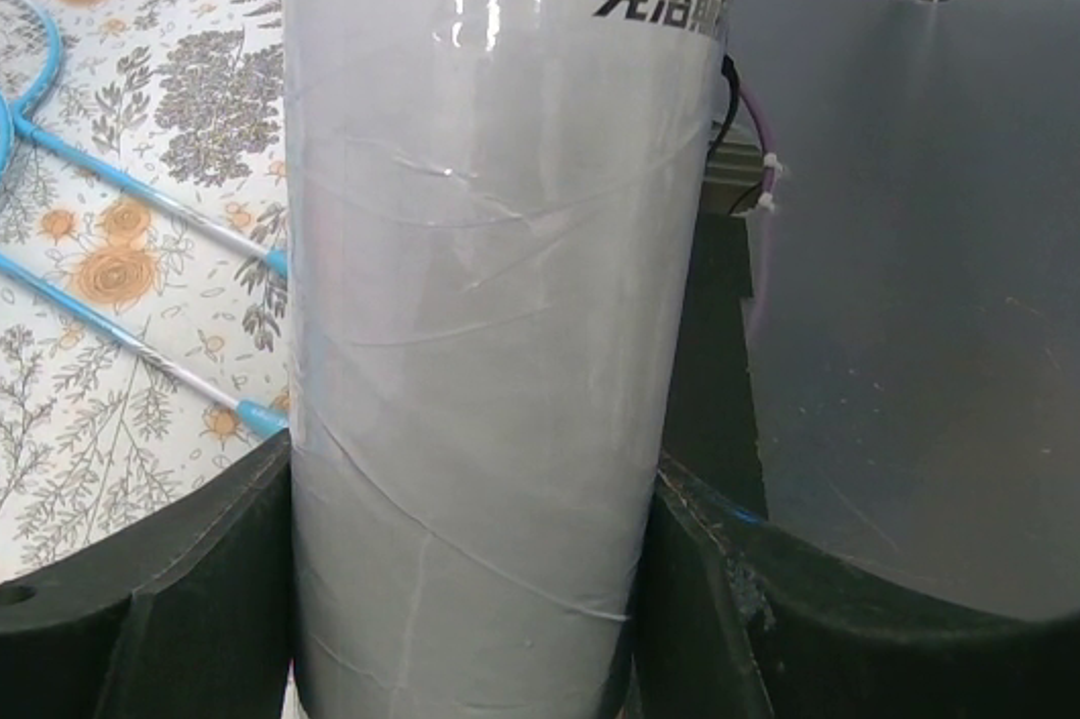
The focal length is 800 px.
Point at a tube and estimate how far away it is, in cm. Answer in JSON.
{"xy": [488, 304], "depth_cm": 8.9}
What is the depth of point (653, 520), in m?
0.110
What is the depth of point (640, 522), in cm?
11.0
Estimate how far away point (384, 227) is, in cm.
9.0
